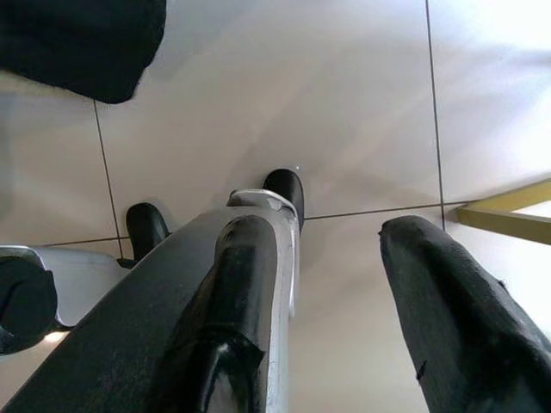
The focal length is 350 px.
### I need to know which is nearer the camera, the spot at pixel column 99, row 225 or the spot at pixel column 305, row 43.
spot at pixel column 305, row 43

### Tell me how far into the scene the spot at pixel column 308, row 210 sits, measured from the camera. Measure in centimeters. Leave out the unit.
59.9

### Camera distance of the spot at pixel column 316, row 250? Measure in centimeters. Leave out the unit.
60.8

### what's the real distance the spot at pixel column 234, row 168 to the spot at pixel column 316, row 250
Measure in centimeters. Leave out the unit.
20.4

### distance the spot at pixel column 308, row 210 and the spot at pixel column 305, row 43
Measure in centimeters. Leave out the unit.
27.4

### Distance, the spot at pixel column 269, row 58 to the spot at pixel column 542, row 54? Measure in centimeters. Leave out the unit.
42.6

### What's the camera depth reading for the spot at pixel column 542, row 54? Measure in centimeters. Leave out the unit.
52.7

